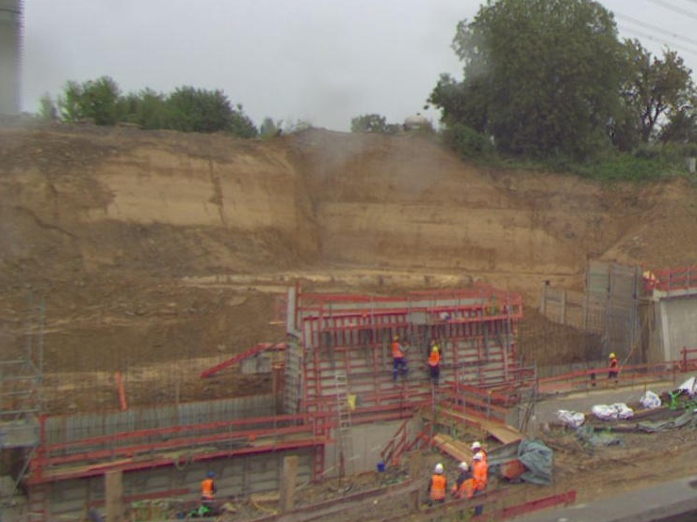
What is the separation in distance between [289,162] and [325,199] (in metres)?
3.74

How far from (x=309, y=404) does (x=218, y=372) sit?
7.61 metres

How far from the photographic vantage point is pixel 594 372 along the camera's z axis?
148 ft

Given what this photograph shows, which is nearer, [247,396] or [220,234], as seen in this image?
[247,396]

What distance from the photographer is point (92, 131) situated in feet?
212

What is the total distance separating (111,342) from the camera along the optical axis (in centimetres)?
4746

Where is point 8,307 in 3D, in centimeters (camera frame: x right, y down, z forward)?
(-1628, 211, 5070)

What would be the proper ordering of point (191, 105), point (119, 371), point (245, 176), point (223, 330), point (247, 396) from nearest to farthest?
point (247, 396) → point (119, 371) → point (223, 330) → point (245, 176) → point (191, 105)

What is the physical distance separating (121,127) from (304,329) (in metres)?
32.3

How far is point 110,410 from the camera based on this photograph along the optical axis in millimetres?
37413

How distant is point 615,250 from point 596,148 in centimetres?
1969

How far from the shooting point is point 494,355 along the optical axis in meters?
42.2

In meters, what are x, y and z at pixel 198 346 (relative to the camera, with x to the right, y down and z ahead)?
(-7.17, 4.08, 49.29)

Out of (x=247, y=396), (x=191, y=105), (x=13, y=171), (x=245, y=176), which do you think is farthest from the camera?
(x=191, y=105)

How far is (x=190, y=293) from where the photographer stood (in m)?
53.6

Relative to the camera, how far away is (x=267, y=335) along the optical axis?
50547 millimetres

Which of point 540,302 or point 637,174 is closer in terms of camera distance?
point 540,302

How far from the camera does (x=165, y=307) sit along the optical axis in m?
51.4

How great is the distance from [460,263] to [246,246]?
45.8 ft

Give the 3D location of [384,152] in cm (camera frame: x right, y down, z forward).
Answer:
(283, -777, 7077)

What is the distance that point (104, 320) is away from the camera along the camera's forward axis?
4944 centimetres

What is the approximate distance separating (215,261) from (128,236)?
4924 mm

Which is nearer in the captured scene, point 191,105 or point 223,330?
point 223,330
